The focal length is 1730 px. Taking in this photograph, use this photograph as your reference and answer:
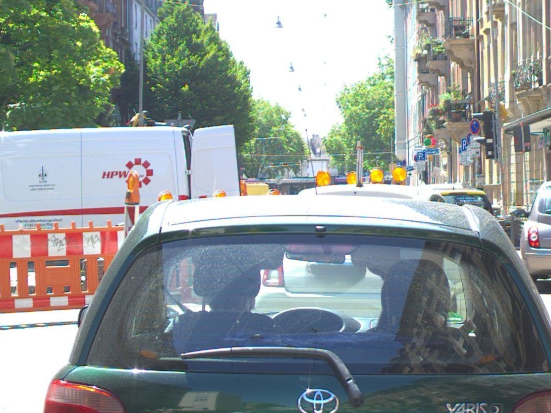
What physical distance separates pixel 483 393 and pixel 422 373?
0.30 m

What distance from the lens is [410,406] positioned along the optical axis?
4438 millimetres

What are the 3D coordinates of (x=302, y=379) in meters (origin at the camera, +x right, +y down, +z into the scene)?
(0.07, 0.44, 4.44)

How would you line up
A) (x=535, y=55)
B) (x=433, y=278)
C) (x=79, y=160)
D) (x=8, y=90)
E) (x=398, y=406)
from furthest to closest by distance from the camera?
(x=535, y=55)
(x=8, y=90)
(x=79, y=160)
(x=433, y=278)
(x=398, y=406)

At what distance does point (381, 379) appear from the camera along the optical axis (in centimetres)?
461

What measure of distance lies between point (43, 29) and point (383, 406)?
36899 mm

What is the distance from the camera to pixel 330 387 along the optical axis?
4.48m

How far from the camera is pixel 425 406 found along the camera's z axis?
4.42m

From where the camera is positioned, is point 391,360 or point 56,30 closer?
point 391,360

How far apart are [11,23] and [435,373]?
121 feet

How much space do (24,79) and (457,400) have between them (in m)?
38.1

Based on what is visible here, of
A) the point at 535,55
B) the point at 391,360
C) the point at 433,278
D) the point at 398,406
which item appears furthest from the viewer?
the point at 535,55

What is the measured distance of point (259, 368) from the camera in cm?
475

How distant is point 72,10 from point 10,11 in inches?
300

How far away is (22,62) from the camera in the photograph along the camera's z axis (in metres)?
38.4

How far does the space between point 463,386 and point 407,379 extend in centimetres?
16

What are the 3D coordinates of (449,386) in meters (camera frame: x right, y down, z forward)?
(0.46, 0.48, 4.58)

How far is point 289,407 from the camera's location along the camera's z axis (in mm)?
4402

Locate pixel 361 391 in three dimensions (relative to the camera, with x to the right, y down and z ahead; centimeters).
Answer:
(22, 48, 449)

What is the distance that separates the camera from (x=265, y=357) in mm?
4731

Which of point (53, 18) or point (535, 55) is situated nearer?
point (53, 18)

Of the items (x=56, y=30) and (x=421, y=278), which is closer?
(x=421, y=278)

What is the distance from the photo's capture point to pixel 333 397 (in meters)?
4.45
